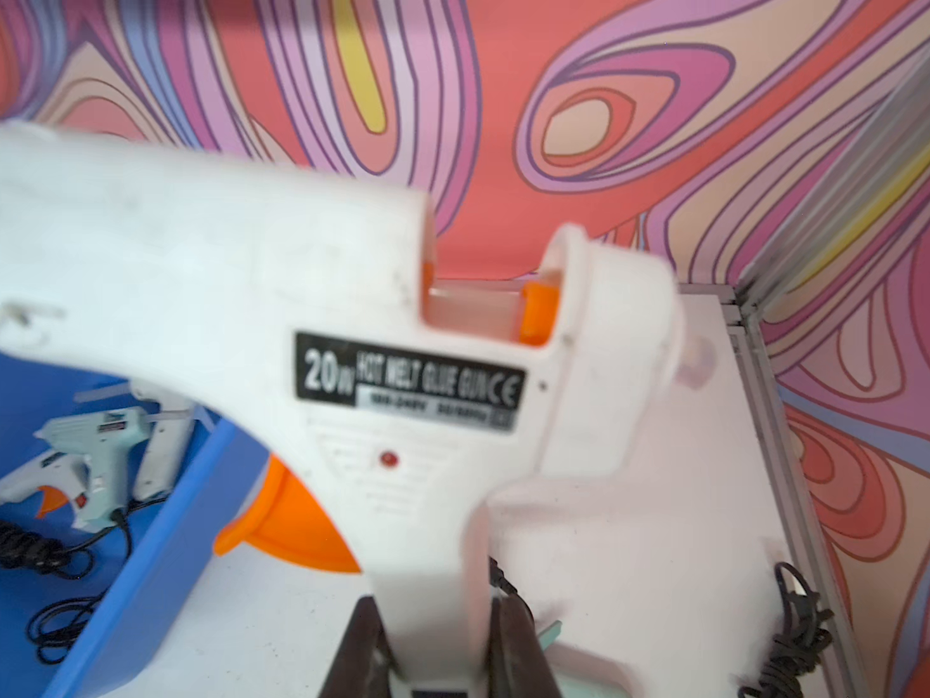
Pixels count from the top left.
Query: If the glue gun at x=102, y=437 and the black printed label at x=385, y=379 swapped places, would the glue gun at x=102, y=437 look bigger to the camera afterward?
A) no B) yes
Result: B)
Query: If the black printed label at x=385, y=379 were nudged slightly to the right from the camera's view, would the black printed label at x=385, y=379 and the glue gun at x=102, y=437 end up further apart or closer together?
A) closer together B) further apart
Result: B)
Query: When the black printed label at x=385, y=379 and the glue gun at x=102, y=437 are slid together sideways, which edge of the black printed label at x=385, y=379 makes contact, left or right?
A) left B) right
Result: A)
Query: If this were one lens of a stereo pair, which would show the smaller disparity between left and right images: the glue gun at x=102, y=437 or the black printed label at x=385, y=379?
A) the black printed label B) the glue gun
Result: B)
